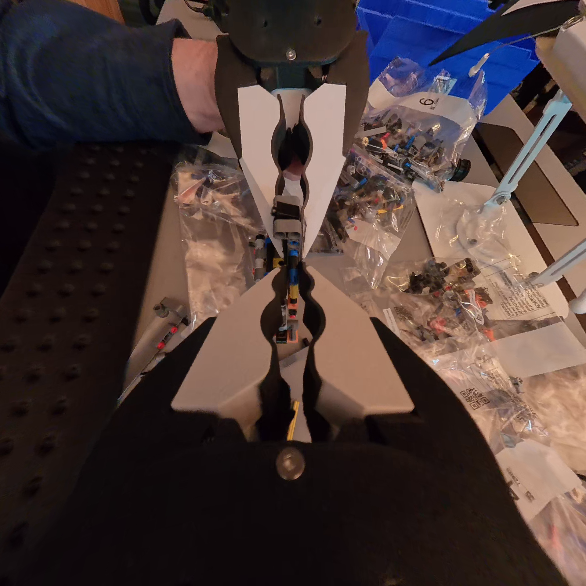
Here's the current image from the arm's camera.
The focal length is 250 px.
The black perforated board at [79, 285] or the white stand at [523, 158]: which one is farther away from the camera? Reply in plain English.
Depth comparison of the black perforated board at [79, 285] and the white stand at [523, 158]: the farther is the white stand.
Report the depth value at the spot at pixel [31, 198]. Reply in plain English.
The spot at pixel [31, 198] sits 30.8 cm from the camera.
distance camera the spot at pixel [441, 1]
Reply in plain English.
The spot at pixel [441, 1] is at a depth of 49.1 cm.
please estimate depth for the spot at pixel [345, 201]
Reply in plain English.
The image puts the spot at pixel [345, 201] at a depth of 29.9 cm.
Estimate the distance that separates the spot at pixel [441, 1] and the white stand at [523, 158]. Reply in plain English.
The distance from the spot at pixel [441, 1] to the white stand at [523, 158] is 45.8 cm.
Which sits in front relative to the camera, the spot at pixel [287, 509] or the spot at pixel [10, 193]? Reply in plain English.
The spot at pixel [287, 509] and the spot at pixel [10, 193] differ in depth, and the closer of them is the spot at pixel [287, 509].
